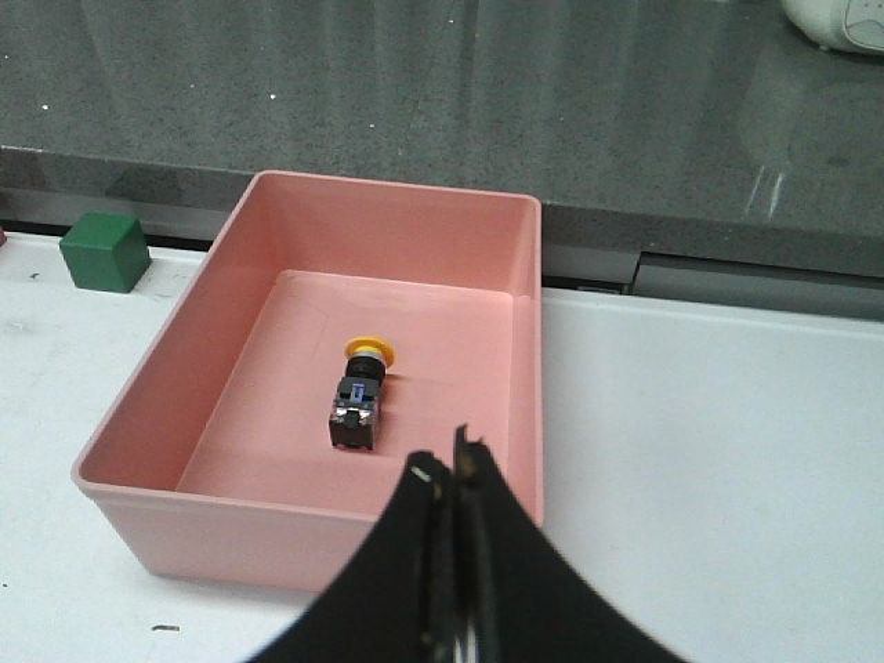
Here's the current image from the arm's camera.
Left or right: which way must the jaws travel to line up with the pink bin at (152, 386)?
left
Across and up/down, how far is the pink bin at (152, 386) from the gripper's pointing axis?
177 mm left; 114 mm down
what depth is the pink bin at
414 mm
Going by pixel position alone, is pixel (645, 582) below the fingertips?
yes
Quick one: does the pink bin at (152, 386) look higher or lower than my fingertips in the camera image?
higher
